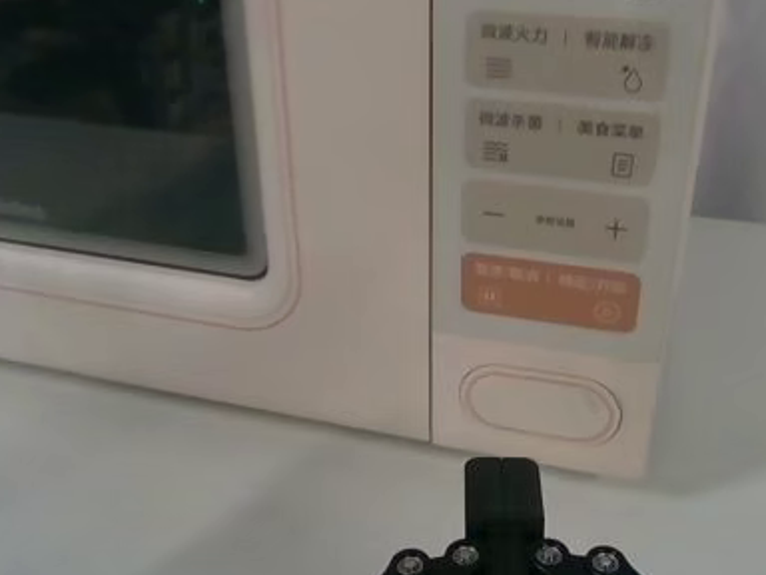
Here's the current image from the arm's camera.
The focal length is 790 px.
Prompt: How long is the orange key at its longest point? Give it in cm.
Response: 5.9

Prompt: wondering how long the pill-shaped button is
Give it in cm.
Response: 5.9

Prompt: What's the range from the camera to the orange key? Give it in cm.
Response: 26.4

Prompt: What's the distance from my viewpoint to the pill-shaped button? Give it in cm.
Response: 28.4

